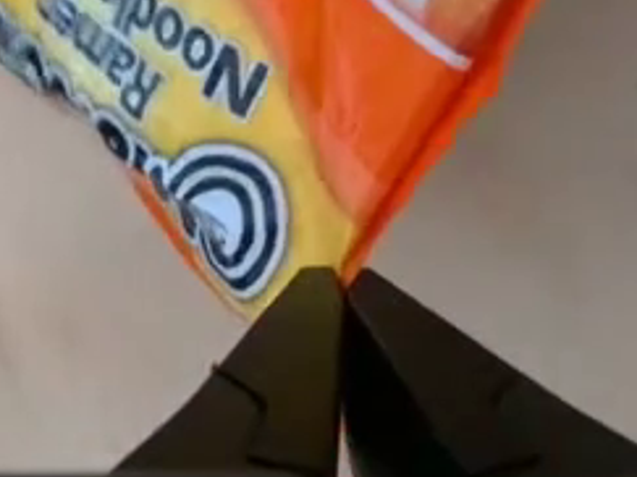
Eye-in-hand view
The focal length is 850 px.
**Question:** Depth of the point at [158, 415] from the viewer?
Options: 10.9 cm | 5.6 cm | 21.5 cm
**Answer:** 21.5 cm

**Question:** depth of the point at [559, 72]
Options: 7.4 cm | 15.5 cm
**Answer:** 15.5 cm

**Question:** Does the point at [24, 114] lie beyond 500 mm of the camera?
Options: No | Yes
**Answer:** No

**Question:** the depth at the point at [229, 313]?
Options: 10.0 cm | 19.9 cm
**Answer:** 19.9 cm

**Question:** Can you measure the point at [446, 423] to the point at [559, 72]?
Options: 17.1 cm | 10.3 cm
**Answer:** 10.3 cm

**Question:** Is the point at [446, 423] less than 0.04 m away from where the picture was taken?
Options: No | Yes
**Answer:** No

